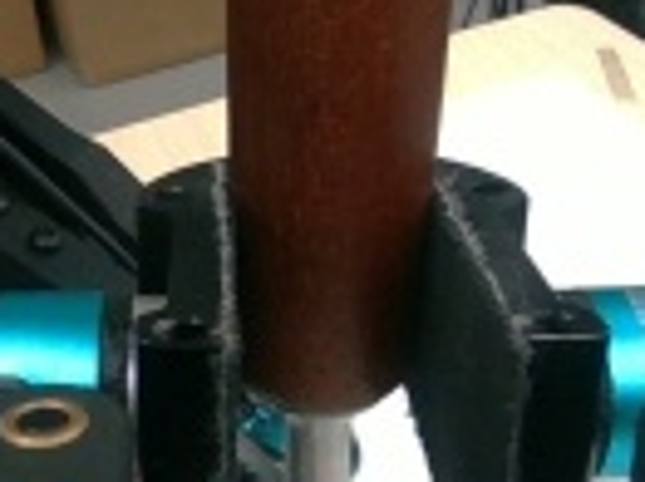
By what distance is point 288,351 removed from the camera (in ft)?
0.308

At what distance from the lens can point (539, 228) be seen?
1.738 ft

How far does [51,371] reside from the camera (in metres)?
0.074

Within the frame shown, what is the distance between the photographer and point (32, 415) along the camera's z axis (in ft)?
0.217

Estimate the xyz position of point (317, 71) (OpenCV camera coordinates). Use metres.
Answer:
(-0.001, -0.013, 0.079)

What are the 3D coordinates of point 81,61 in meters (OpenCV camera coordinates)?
(-0.444, -0.329, 1.919)

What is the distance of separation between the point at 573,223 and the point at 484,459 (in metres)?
0.461

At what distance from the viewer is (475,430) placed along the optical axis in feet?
0.280

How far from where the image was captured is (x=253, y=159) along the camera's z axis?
87 millimetres

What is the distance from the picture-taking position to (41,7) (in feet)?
6.533

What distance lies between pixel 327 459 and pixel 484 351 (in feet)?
0.089

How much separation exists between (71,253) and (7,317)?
8.5cm

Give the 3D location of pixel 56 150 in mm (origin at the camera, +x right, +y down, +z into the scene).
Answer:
(-44, -15, 172)

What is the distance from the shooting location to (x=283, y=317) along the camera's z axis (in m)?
0.093

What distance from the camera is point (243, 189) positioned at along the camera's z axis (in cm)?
8.9
